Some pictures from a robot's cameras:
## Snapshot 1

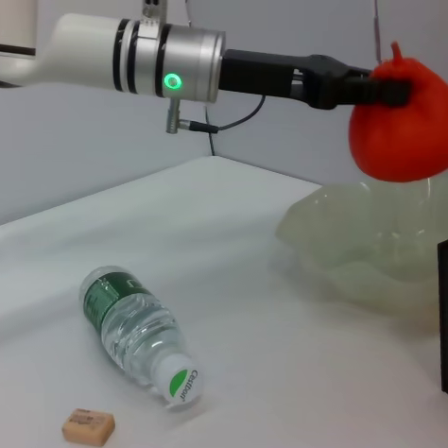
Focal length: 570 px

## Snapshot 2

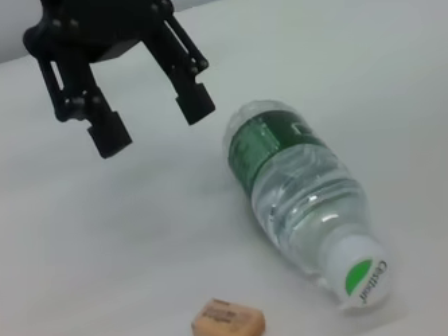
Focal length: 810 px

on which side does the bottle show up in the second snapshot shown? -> right
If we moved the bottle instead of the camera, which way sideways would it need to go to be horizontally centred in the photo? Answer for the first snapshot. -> right
